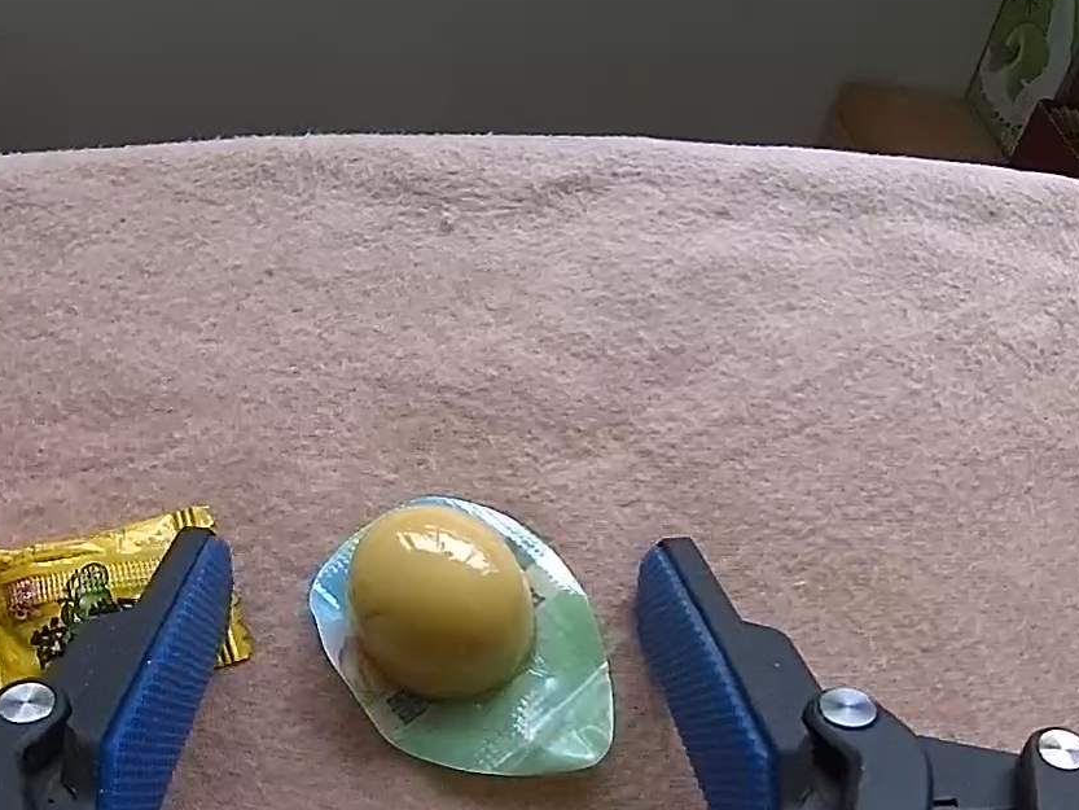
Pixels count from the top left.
[request] open gripper how much for the yellow ball sweet, in centimetres?
[reply] The yellow ball sweet: about 2.6 centimeters.
